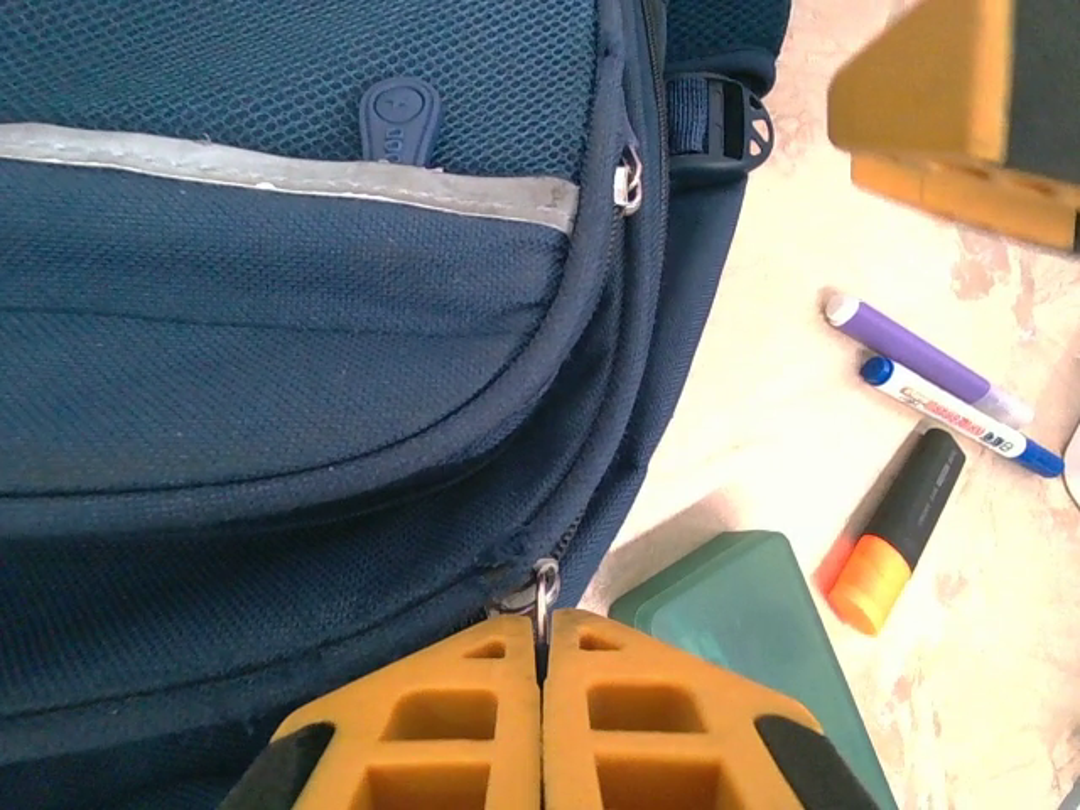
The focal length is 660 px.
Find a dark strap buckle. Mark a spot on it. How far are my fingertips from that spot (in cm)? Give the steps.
Where the fingertips would meet: at (538, 640), depth ≈ 9.4 cm
Dark strap buckle: at (718, 122), depth ≈ 18.8 cm
Forward = object depth - fingertip depth = 18.8 - 9.4 = 9.4 cm
Right of the fingertips ≈ 5.2 cm
Down from the fingertips ≈ -11.4 cm
Total distance = √(forward² + right² + down²) = √(9.4² + 5.2² + (-11.4)²) = 15.7 cm
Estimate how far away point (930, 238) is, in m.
0.340
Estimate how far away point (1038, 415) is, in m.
0.356
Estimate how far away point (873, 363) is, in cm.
29.8
